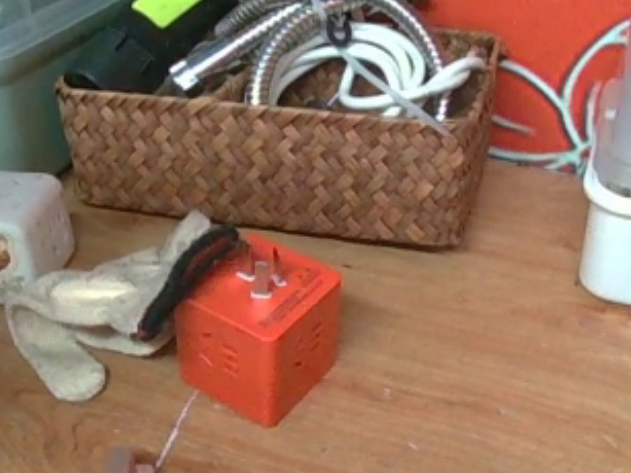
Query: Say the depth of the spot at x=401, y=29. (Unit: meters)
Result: 0.500 m
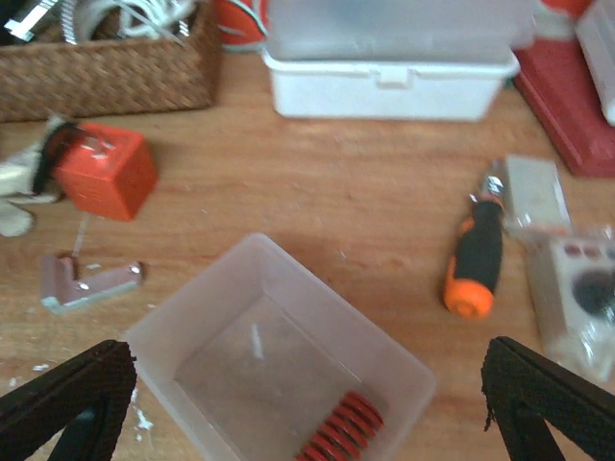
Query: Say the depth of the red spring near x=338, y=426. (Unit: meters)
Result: 0.221 m
